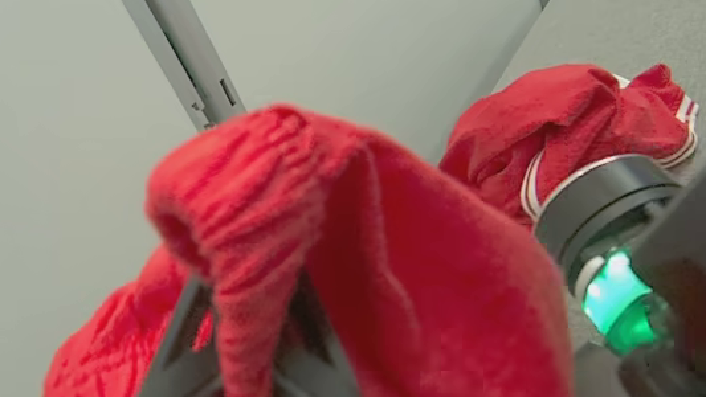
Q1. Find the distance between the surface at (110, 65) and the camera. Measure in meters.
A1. The surface at (110, 65) sits about 0.648 m away.

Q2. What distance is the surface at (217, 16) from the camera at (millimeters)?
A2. Looks like 763 mm.

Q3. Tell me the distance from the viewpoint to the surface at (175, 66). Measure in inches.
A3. Around 28.3 in.

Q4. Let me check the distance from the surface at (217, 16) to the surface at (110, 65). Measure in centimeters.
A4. They're about 16.2 cm apart.

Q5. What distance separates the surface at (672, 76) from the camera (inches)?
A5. About 25.9 in from the camera.

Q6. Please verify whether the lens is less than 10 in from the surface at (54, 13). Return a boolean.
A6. false

